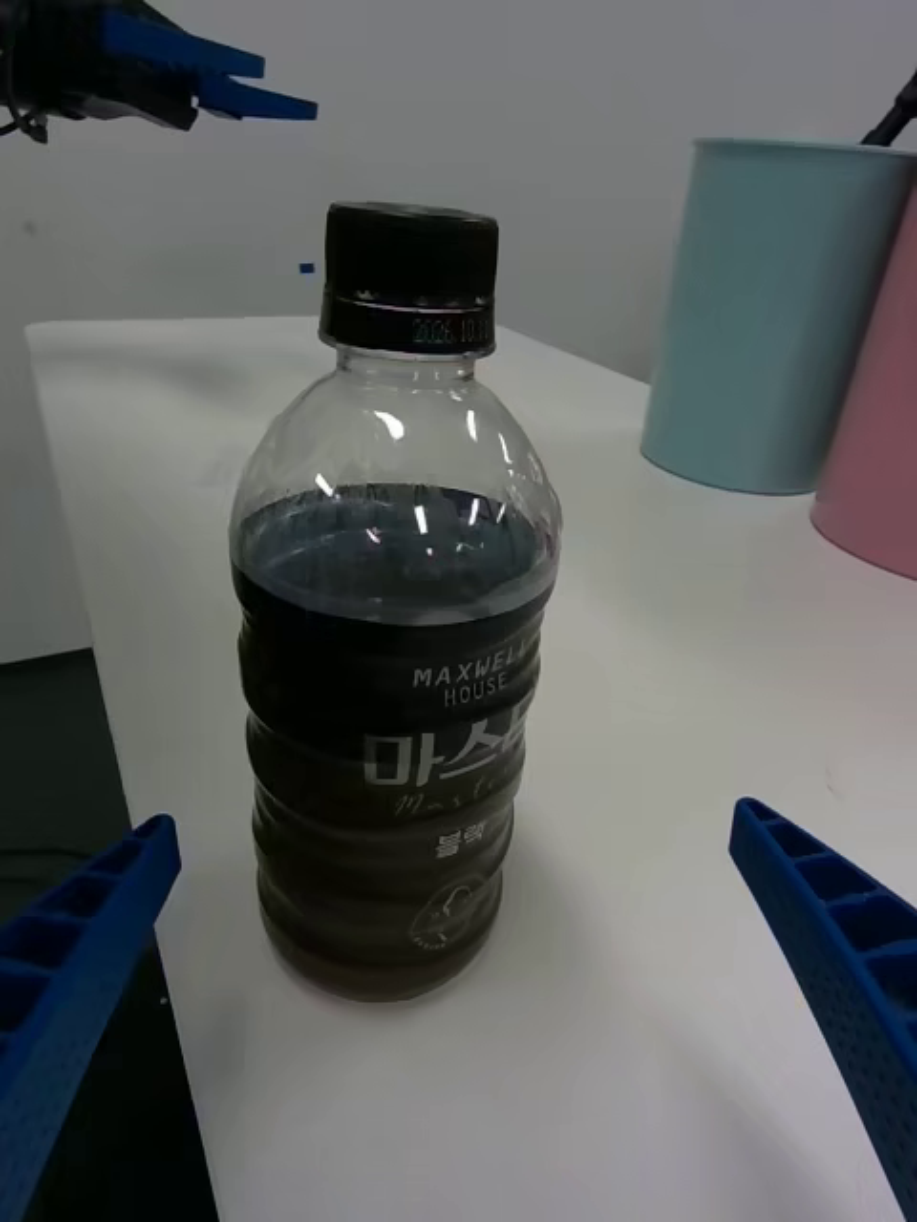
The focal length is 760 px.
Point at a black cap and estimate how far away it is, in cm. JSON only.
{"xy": [409, 254], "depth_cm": 11.6}
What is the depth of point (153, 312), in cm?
140.5
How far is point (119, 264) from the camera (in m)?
1.340
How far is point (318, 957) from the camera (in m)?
0.184
